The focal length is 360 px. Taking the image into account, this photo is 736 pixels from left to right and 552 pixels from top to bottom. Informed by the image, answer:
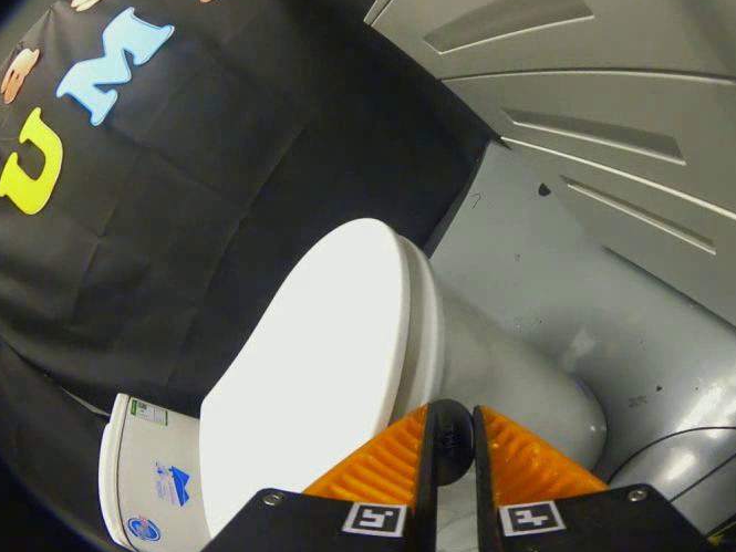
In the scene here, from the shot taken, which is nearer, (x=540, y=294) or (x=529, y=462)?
(x=529, y=462)

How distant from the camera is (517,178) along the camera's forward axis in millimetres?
711

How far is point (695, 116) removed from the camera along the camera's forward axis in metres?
0.097

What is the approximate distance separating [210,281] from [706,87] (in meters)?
1.106

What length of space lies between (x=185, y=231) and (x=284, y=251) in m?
0.305

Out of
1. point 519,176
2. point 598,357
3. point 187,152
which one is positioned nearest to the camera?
point 598,357

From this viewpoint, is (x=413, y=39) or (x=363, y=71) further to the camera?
(x=363, y=71)

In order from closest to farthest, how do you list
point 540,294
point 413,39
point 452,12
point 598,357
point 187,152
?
1. point 452,12
2. point 413,39
3. point 598,357
4. point 540,294
5. point 187,152

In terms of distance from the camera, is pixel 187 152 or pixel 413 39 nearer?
pixel 413 39

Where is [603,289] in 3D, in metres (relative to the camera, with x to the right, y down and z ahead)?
(0.330, 0.026, 0.436)

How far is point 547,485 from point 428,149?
109.7cm

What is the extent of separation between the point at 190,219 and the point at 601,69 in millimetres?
1009

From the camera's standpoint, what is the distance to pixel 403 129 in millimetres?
994

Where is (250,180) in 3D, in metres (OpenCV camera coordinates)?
(-0.333, -0.286, 0.931)

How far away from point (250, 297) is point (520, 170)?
83.4 centimetres

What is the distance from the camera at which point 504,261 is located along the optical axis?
62.3cm

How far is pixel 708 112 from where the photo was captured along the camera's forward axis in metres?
0.086

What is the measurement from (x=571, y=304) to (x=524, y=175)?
382 mm

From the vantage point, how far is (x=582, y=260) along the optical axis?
485mm

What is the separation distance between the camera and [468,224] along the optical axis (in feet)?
2.563

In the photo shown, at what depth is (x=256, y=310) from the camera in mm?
1072

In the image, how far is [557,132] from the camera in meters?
0.245

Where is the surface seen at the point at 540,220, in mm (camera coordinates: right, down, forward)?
(309, -116, 596)
